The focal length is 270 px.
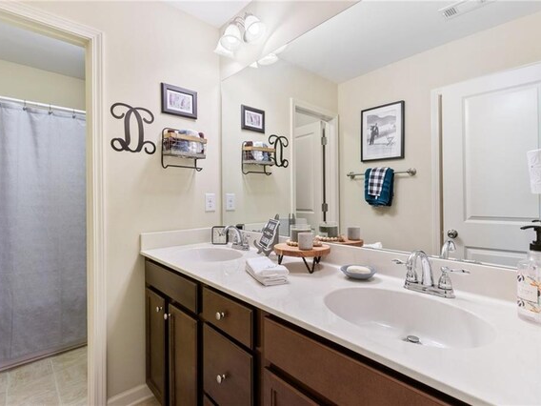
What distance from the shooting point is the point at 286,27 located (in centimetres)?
156

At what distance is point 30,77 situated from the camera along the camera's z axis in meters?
2.40

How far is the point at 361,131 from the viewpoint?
1.25 meters

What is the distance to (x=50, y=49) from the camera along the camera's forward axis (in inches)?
84.8

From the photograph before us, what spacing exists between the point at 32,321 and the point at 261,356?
86.1 inches

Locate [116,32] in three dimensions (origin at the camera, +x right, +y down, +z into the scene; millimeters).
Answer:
(-886, -981, 1586)

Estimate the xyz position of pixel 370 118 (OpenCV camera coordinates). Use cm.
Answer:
(45, -38, 122)

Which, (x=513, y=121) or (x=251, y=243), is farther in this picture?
(x=251, y=243)

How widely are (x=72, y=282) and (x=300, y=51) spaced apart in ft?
8.01

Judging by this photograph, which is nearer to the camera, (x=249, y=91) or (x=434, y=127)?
(x=434, y=127)

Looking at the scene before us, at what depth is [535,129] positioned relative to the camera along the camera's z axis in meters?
0.81

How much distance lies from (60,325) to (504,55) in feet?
10.2

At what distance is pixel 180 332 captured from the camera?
1.27 meters

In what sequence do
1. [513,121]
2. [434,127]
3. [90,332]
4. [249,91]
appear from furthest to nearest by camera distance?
[249,91]
[90,332]
[434,127]
[513,121]

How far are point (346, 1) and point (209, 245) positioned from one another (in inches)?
61.3

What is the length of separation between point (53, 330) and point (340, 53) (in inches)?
110

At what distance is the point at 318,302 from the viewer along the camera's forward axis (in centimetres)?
82

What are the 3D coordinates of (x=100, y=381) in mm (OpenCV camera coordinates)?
(-915, 963, 1484)

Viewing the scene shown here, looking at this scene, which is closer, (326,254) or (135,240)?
(326,254)

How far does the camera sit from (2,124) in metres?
2.00

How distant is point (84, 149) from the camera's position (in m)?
2.34

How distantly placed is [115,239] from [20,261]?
1.10m

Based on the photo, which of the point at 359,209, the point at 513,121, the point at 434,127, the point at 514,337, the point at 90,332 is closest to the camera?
the point at 514,337
